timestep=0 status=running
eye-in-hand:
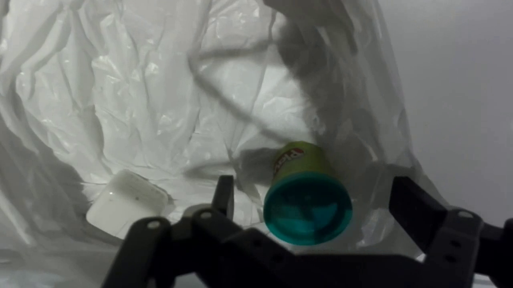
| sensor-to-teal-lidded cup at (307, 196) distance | 0.174 m |
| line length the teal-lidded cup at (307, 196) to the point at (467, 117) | 0.122 m |
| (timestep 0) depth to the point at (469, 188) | 0.225 m |
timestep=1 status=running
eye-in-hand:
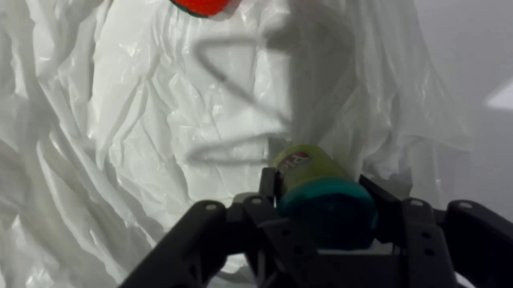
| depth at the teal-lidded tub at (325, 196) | 0.122 m |
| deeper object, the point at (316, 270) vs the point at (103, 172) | the point at (103, 172) |
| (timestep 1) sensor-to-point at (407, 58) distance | 0.192 m |
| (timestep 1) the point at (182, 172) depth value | 0.237 m |
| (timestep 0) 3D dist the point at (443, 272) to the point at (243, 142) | 0.153 m |
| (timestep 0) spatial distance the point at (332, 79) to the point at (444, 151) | 0.101 m |
